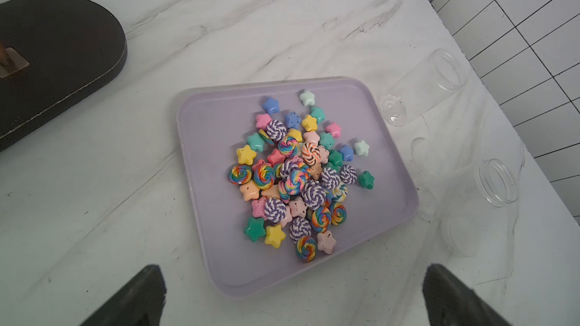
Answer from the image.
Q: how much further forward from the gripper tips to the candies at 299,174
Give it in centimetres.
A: Around 18.7 centimetres
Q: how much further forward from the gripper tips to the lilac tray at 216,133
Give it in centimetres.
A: Around 21.5 centimetres
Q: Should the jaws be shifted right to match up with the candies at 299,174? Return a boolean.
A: True
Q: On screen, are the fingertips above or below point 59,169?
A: Below
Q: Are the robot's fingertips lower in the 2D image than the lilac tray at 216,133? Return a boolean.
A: True
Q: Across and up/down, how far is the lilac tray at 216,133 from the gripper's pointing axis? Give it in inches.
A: Left 3.3 inches; down 2.4 inches
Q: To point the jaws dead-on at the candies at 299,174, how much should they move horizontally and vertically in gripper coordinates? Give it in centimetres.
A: Right 1.2 centimetres; down 9.7 centimetres
